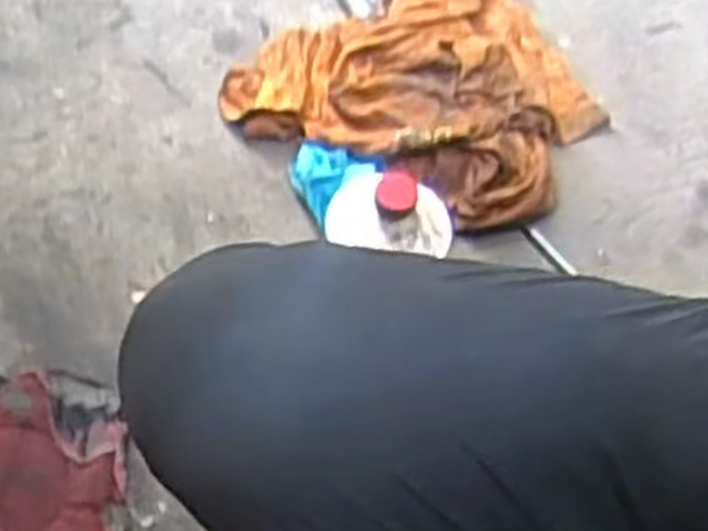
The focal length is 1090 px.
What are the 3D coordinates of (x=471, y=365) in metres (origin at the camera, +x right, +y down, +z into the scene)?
(0.044, 0.038, 0.414)

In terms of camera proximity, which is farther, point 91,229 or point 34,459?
point 91,229

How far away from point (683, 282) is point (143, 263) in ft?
1.552

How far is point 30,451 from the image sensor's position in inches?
31.50

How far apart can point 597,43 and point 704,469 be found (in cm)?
74.7

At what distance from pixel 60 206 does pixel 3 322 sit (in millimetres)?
120

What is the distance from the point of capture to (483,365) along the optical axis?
1.362 ft

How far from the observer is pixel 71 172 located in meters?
0.953

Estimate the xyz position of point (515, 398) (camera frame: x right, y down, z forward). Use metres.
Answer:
(0.062, 0.051, 0.418)

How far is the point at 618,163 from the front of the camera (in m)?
1.028

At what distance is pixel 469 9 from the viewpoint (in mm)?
1086

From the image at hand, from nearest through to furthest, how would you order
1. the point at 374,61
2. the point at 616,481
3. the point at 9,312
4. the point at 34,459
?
the point at 616,481 < the point at 34,459 < the point at 9,312 < the point at 374,61

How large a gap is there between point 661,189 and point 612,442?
63.3cm

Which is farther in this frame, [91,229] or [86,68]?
[86,68]

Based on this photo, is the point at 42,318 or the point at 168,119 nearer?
the point at 42,318

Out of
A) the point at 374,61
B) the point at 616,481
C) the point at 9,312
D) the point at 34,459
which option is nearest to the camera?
the point at 616,481

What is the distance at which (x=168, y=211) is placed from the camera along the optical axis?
948mm

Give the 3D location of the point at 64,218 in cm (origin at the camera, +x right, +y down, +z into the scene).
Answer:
(-25.1, -4.1, 93.0)

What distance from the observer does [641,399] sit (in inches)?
17.08

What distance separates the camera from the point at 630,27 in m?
1.135

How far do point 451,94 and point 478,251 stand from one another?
148 mm

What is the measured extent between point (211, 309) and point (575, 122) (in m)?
0.696

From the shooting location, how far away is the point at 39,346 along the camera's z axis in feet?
2.804
